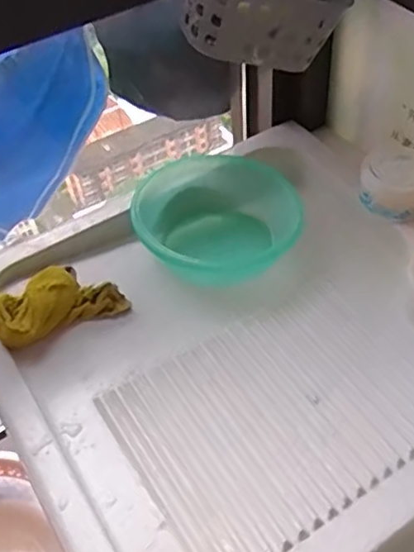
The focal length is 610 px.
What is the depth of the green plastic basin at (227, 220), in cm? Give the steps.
Opposite edges: (130, 219), (303, 219)
Physical size ≈ 23.8 cm
Apparent size = 303 − 130 = 173 px
Distance = focal length × physical size ÷ apparent size = 610 × 23.8 ÷ 173 = 83.9 cm
